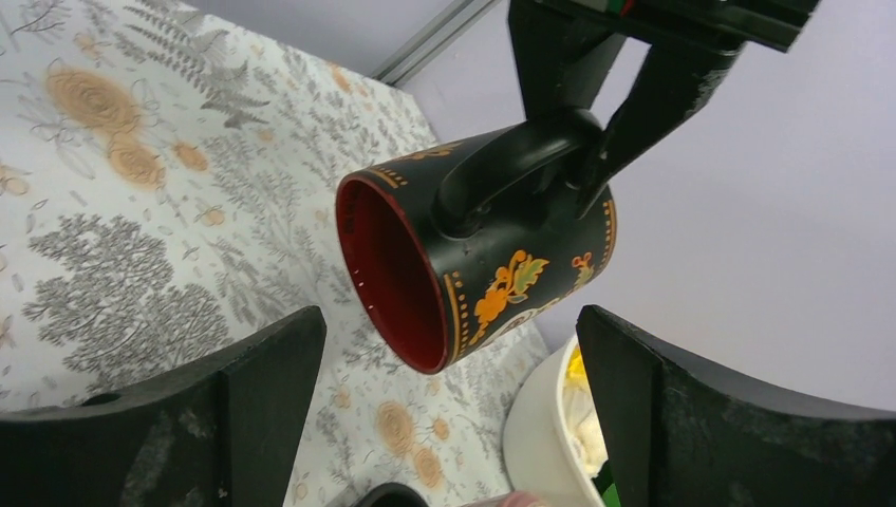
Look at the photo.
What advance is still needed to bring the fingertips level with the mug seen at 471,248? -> 4.0 cm
